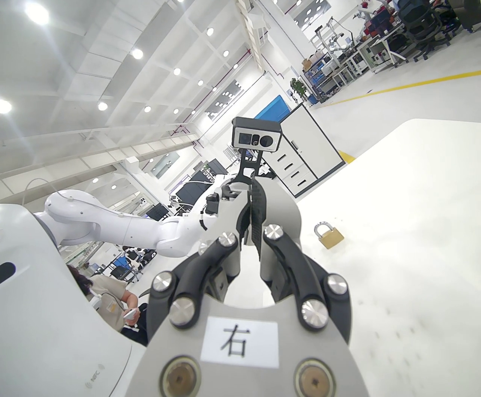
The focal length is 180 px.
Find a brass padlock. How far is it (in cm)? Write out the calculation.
Pixel: (333, 236)
Edge pixels: (319, 241), (334, 227)
Apparent size = sqrt((334 - 319)^2 + (241 - 227)^2) = 21 px
Real size: about 4.3 cm
Depth = focal length * real size / apparent size = 180 * 4.3 / 21 = 36.9 cm
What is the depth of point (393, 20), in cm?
308.3
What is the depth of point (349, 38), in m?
4.736
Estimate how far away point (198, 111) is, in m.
6.150
